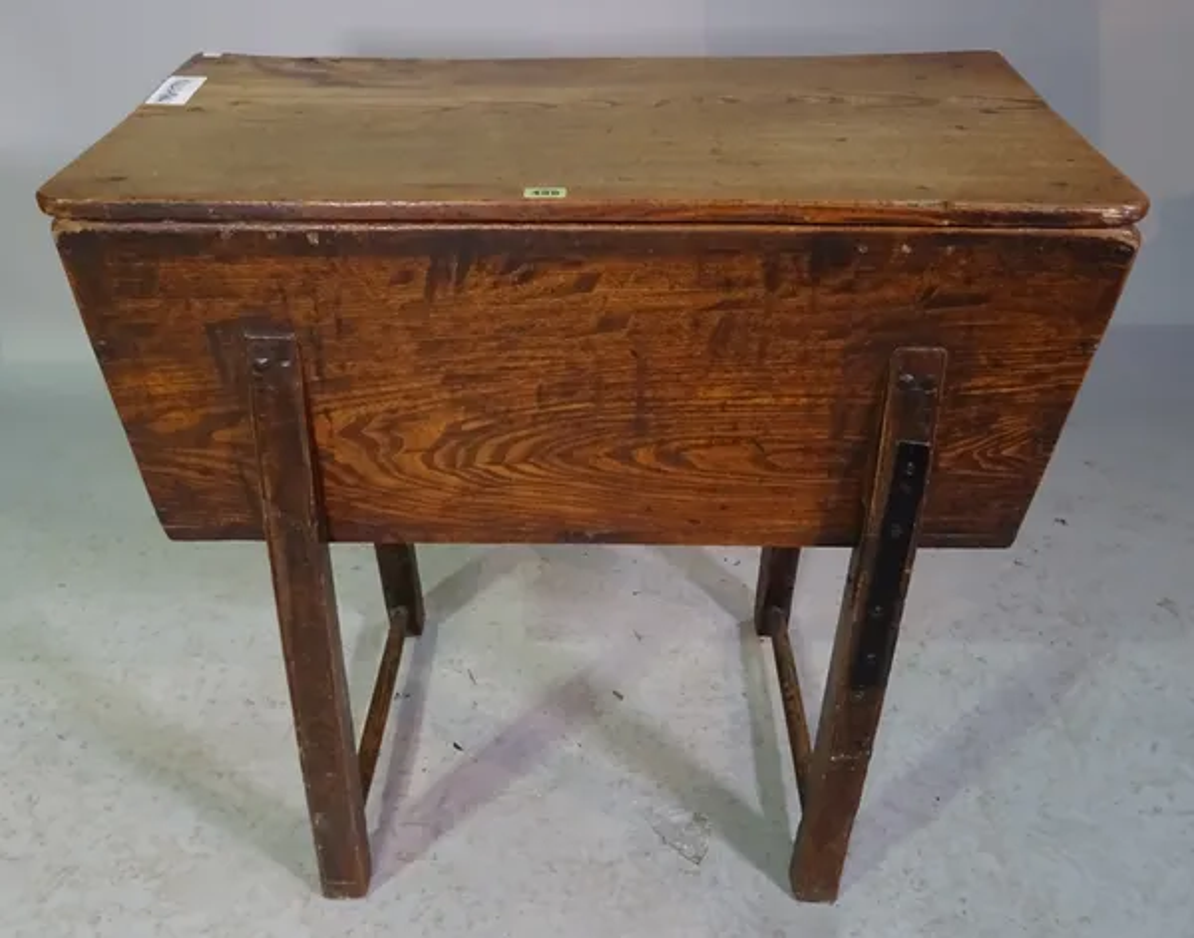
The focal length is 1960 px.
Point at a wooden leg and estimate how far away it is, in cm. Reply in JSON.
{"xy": [305, 610], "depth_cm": 186.9}
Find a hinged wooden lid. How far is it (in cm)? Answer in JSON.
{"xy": [596, 148], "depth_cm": 182.8}
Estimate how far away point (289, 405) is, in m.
1.756
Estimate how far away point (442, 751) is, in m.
2.277
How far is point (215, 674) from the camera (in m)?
2.395
